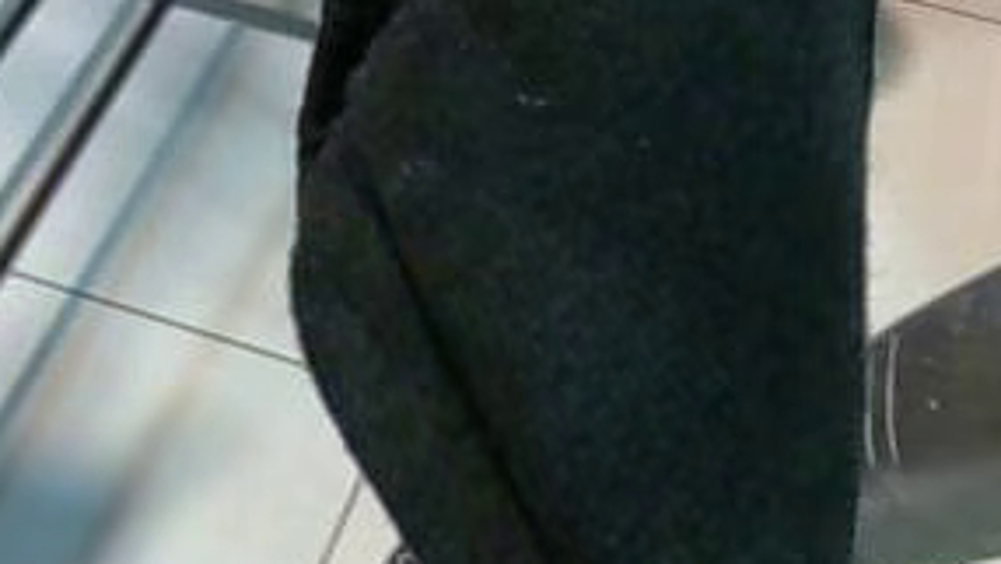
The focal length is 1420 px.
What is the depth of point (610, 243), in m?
0.068
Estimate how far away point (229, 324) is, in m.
1.051
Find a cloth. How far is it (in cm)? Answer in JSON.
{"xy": [575, 250], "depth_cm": 6.8}
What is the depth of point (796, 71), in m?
0.071
